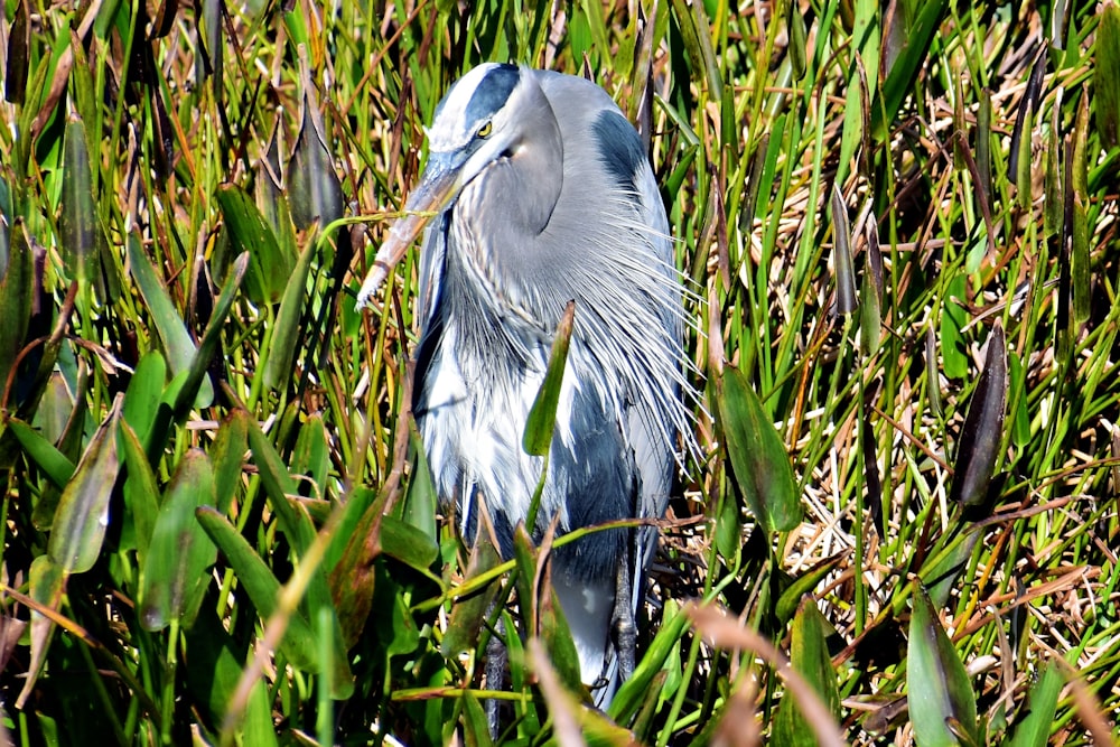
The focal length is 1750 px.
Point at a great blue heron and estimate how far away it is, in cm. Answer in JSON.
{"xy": [505, 306], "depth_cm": 179.6}
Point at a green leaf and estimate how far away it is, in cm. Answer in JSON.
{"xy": [982, 427], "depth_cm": 141.5}
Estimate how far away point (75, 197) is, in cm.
142.6
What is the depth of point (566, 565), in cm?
201.7
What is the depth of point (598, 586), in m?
2.019
